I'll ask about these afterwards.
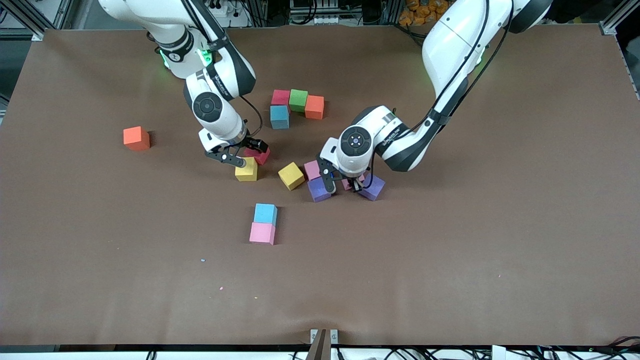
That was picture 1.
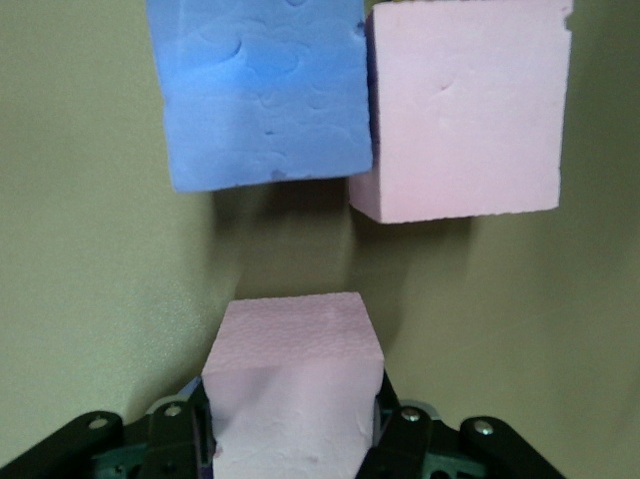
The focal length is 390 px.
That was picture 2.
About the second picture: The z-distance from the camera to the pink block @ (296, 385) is 124 millimeters.
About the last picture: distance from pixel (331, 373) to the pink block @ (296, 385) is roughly 12 millimeters
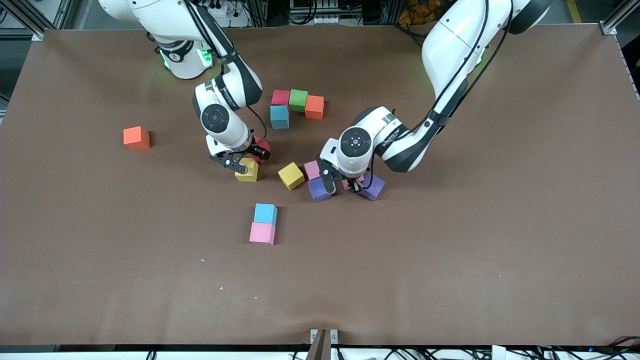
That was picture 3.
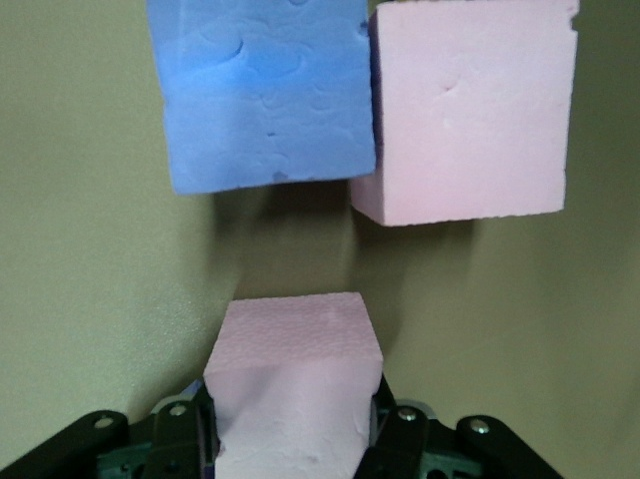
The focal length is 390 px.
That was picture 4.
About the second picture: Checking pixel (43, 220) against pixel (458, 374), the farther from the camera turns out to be pixel (458, 374).
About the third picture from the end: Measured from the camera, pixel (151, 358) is 182 millimeters away.
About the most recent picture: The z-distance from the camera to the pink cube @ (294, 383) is 124 millimeters.
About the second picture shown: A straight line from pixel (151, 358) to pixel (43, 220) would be 78 millimeters long.
